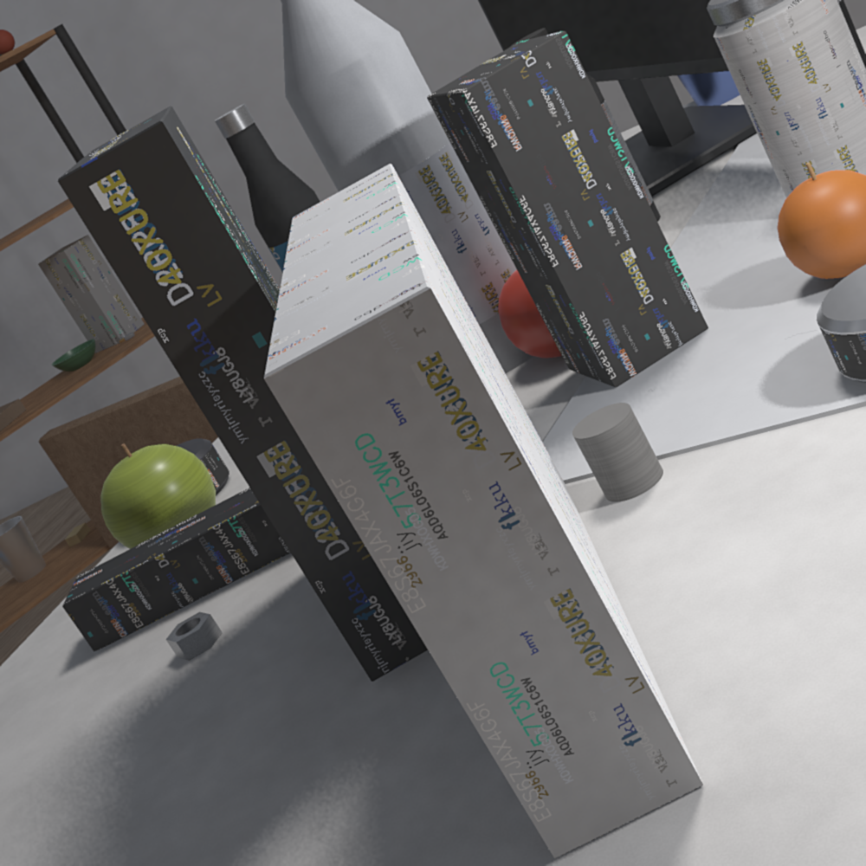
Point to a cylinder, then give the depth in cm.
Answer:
(617, 452), 67.2 cm

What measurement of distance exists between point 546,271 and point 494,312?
13.8 centimetres

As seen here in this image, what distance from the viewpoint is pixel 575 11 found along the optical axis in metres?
1.255

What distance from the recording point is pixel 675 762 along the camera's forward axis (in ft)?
1.498

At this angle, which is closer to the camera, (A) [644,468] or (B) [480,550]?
(B) [480,550]

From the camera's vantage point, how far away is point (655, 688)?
48.9 cm

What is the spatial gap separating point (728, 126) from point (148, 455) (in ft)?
1.964

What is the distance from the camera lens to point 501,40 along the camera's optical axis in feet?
4.919

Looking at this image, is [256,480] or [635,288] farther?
[635,288]

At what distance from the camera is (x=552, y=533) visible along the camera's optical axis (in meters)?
0.428

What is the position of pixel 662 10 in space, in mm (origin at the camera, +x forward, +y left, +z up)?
(1084, -181, 332)

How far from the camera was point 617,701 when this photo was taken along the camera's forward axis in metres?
0.448

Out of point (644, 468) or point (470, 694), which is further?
point (644, 468)

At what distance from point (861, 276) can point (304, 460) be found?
0.291 metres

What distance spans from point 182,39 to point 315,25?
10.189ft

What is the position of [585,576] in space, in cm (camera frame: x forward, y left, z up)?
(43.3, -4.8, -4.5)

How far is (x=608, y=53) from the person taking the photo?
1238 millimetres

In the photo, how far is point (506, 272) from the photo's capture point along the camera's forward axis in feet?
3.111

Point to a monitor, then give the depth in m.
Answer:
(633, 60), 1.194 m
